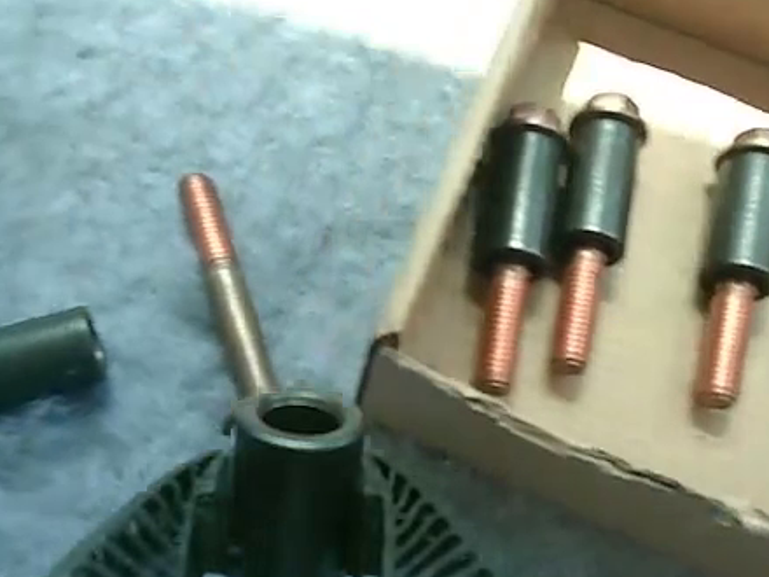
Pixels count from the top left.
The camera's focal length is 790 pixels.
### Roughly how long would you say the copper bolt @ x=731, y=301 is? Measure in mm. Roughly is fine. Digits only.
32

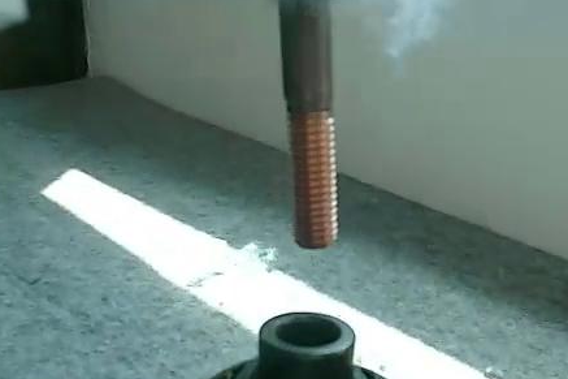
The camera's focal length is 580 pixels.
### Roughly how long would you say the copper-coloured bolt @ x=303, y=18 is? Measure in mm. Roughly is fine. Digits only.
48

